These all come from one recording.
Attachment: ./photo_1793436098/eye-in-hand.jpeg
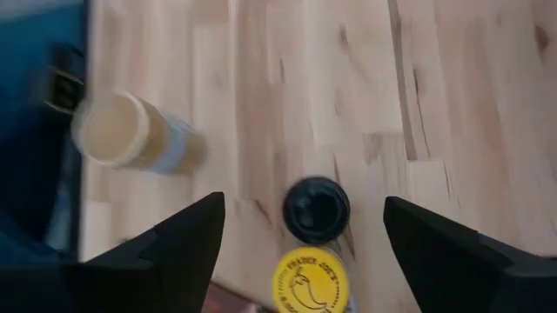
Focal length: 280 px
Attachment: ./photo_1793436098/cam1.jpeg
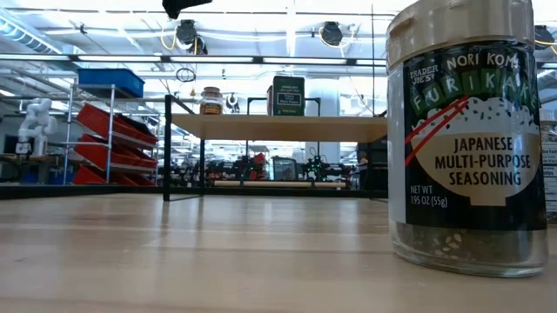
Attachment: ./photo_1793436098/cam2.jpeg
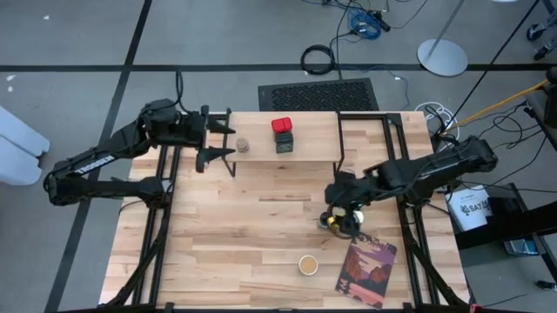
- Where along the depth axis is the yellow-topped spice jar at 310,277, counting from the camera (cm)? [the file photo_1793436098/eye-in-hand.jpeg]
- ~17 centimeters.
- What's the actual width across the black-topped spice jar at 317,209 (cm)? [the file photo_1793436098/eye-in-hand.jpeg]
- ~4 centimeters.
